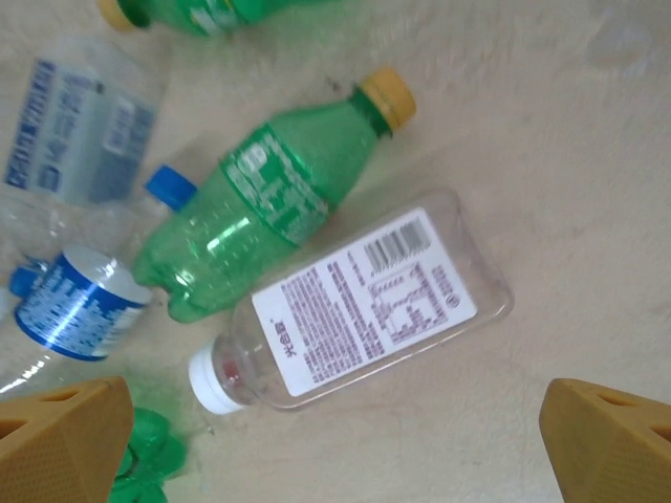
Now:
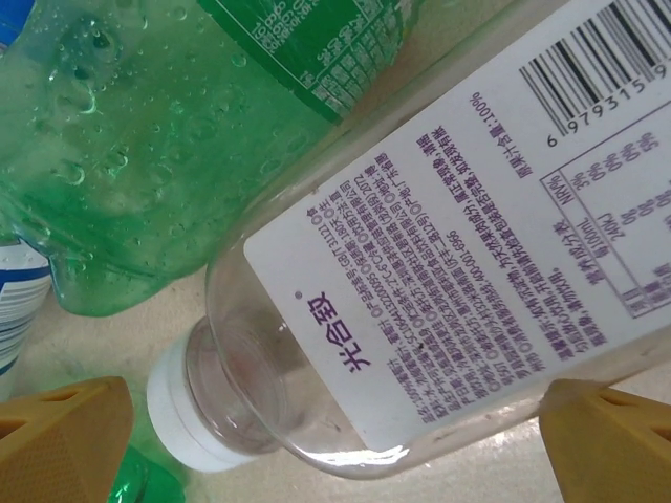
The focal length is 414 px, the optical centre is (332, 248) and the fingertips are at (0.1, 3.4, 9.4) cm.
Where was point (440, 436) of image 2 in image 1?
[320, 389]
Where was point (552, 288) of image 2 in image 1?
[368, 329]
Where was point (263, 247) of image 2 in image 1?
[260, 299]
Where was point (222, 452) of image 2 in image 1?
[228, 402]
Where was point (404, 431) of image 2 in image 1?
[306, 386]
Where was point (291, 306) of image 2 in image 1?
[268, 325]
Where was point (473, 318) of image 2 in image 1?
[339, 338]
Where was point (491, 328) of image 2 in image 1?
[345, 344]
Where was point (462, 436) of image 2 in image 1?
[330, 389]
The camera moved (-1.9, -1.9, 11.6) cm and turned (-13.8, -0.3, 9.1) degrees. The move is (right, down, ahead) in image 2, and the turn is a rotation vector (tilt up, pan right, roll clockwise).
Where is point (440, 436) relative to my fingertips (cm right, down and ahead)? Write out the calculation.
Same point in image 1: (320, 389)
Lens distortion: small
With the camera's turn undone = (320, 389) rotated by (13.8, 0.3, -9.1) degrees = (336, 285)
Parallax in y = 285 - 436 = -151 px
Pixels from centre = 285 - 248 = 37 px
Depth = (focal length * move down - pixels from centre * move ahead) / parallax = (414 * (-1.9) - 37 * 11.6) / (-151) = (-786.6 - 429.2) / (-151) = -1215.8 / (-151) = 8.1 cm
Right of the camera = (x - centre x) * depth / focal length = (440 - 332) * 8.1 / 414 = 2.1 cm
Down from the camera = (y - centre y) * depth / focal length = (436 - 248) * 8.1 / 414 = 3.7 cm
Offset = (right, down, depth) - fingertips = (2.1, 3.7, 8.1) - (0.1, 3.4, 9.4) = (2.0, 0.3, -1.3) cm
Between the fingers? maybe
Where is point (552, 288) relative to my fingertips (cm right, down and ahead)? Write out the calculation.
Same point in image 1: (368, 329)
Lens distortion: small
With the camera's turn undone = (368, 329) rotated by (13.8, 0.3, -9.1) degrees = (374, 222)
Parallax in x = 374 - 552 = -178 px
Pixels from centre = 374 - 332 = 42 px
Depth = (focal length * move right - pixels from centre * move ahead) / parallax = (414 * (-1.9) - 42 * 11.6) / (-178) = (-786.6 - 487.2) / (-178) = -1273.8 / (-178) = 7.2 cm
Right of the camera = (x - centre x) * depth / focal length = (552 - 332) * 7.2 / 414 = 3.8 cm
Down from the camera = (y - centre y) * depth / focal length = (288 - 248) * 7.2 / 414 = 0.7 cm
Offset = (right, down, depth) - fingertips = (3.8, 0.7, 7.2) - (0.1, 3.4, 9.4) = (3.7, -2.7, -2.2) cm
Between the fingers? no
